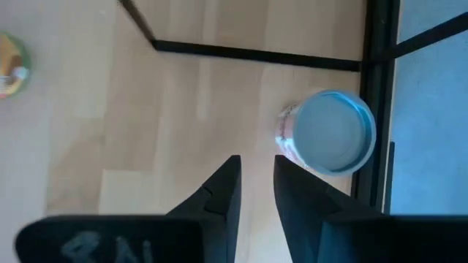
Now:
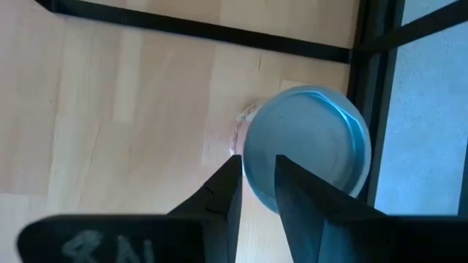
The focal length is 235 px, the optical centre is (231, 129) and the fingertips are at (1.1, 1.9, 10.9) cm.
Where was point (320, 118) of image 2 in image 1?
[340, 110]
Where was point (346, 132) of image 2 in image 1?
[359, 121]
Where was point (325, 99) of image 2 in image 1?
[344, 98]
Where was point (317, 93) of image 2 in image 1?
[338, 94]
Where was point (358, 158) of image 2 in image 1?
[367, 141]
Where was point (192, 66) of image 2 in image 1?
[247, 81]
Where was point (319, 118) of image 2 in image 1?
[340, 110]
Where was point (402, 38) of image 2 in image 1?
[397, 52]
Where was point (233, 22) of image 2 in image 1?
[275, 48]
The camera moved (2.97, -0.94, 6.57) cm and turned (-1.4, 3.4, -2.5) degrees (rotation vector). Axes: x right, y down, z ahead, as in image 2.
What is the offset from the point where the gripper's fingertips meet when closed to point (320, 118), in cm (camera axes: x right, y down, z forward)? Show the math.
Match in image 1: (340, 110)
Lens distortion: small
With the camera's turn undone = (340, 110) rotated by (1.4, -3.4, 2.5) degrees = (325, 109)
Shift in y = 109 - 118 = -9 px, too small to triangulate
Estimated depth ≈ 11.4 cm
Right of the camera = (x - centre x) · depth / focal length = (320 - 231) · 11.4 / 235 = 4.3 cm
Down from the camera = (y - centre y) · depth / focal length = (118 - 129) · 11.4 / 235 = -0.5 cm
Offset = (right, down, depth) - fingertips = (4.3, -0.5, 11.4) - (1.1, 1.9, 10.9) = (3.2, -2.4, 0.5) cm
If I closed now, would that point be between the fingertips? no
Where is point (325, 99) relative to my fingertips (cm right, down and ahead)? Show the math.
Match in image 1: (344, 98)
Lens distortion: small
With the camera's turn undone = (344, 98) rotated by (1.4, -3.4, 2.5) degrees = (329, 98)
Shift in x = 329 - 325 = 4 px, too small to triangulate
Estimated depth ≈ 11.0 cm
Right of the camera = (x - centre x) · depth / focal length = (325 - 231) · 11.0 / 235 = 4.4 cm
Down from the camera = (y - centre y) · depth / focal length = (99 - 129) · 11.0 / 235 = -1.4 cm
Offset = (right, down, depth) - fingertips = (4.4, -1.4, 11.0) - (1.1, 1.9, 10.9) = (3.3, -3.3, 0.1) cm
If I closed now, would that point be between the fingertips? no
